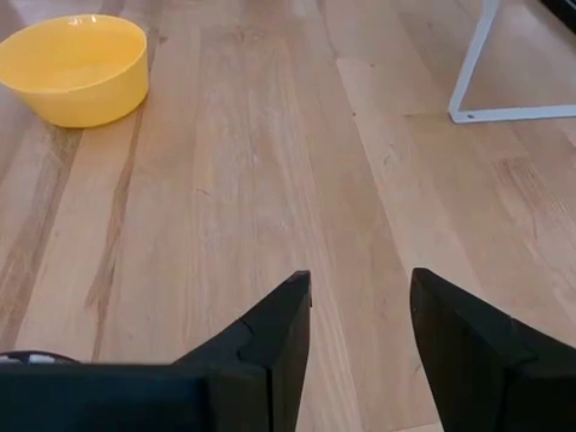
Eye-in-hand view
As seen by the hand camera, should the hand move up or down to line up on the yellow bowl seen at x=71, y=61?
Answer:
Move up in the image.
How much approach distance remains between the fingertips and the yellow bowl seen at x=71, y=61 (cm)?
Answer:
30.1 cm ahead.
Lateral offset direction of the yellow bowl seen at x=71, y=61 relative to the TCP: left or right?
Answer:
Left.
